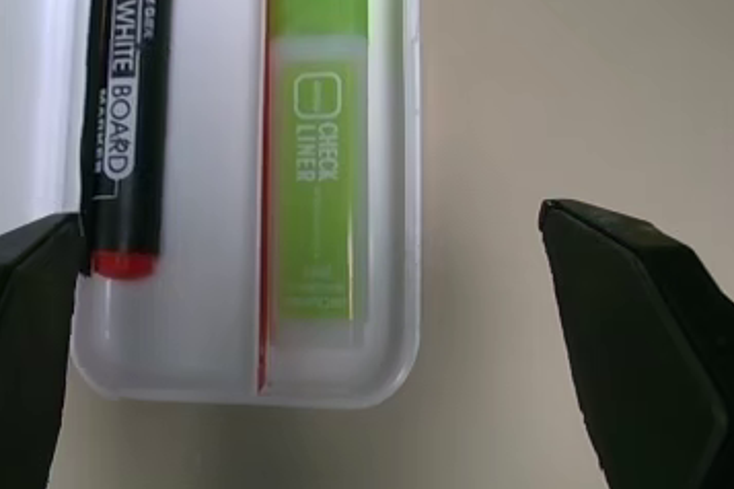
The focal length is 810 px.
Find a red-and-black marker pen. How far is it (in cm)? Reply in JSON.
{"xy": [130, 116], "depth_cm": 20.6}
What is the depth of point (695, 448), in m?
0.079
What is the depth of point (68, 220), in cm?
12.0
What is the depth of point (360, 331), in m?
0.201
